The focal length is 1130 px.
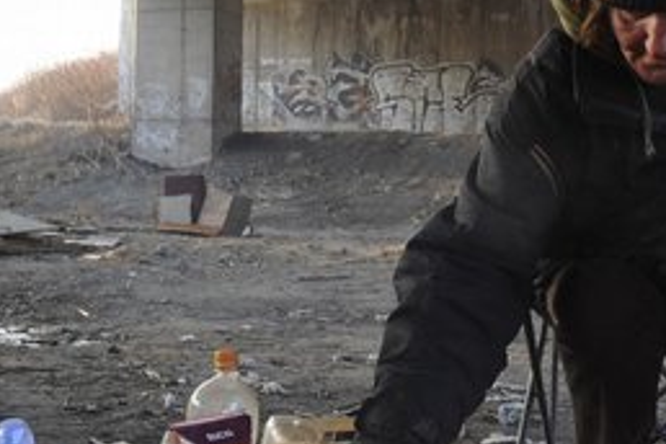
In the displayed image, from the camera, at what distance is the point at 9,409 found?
4631 millimetres

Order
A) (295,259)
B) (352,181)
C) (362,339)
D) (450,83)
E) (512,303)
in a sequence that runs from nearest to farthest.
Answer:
(512,303), (362,339), (295,259), (352,181), (450,83)

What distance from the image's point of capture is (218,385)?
9.13 ft

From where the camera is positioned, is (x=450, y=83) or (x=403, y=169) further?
(x=450, y=83)

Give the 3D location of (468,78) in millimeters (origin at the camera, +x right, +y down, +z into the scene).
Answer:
(2888, -3044, 24103)

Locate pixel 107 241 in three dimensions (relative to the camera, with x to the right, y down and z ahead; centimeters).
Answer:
(-233, 20, 1169)

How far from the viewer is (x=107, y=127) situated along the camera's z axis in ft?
66.7

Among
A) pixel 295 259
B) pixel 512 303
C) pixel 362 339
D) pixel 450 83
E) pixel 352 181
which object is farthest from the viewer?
pixel 450 83

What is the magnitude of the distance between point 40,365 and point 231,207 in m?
7.36

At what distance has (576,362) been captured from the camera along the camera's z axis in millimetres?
2461

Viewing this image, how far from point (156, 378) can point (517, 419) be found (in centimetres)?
179

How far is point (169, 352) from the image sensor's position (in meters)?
5.98

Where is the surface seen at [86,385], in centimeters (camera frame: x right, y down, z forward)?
(-112, 74, 513)

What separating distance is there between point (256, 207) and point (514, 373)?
35.6ft

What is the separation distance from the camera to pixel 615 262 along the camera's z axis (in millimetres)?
2453

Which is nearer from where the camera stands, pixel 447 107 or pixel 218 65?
pixel 218 65

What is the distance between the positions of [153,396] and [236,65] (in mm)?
14290

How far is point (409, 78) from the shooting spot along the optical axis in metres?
24.7

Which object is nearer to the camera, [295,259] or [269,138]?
[295,259]

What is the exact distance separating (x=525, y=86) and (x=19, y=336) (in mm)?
4791

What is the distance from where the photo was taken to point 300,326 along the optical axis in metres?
6.87

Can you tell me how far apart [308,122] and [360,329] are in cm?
1907

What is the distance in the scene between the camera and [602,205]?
240 centimetres
